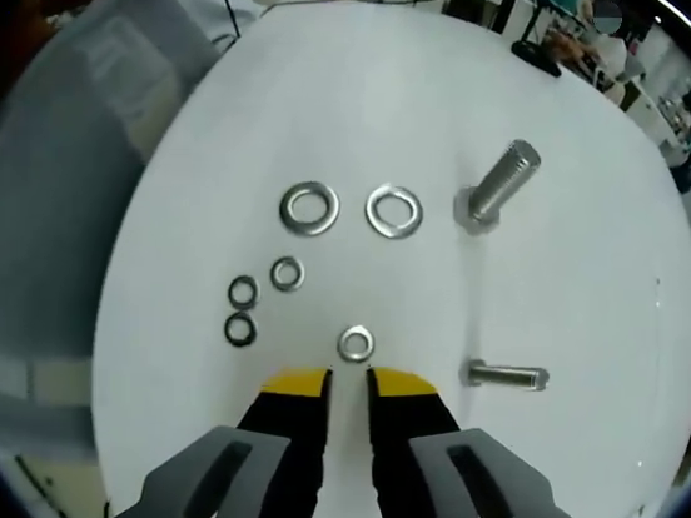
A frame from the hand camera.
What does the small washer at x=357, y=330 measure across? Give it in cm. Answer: 1.9 cm.
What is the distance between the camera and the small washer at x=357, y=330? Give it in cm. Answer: 13.4 cm.
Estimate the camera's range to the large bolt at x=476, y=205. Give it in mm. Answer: 142 mm.
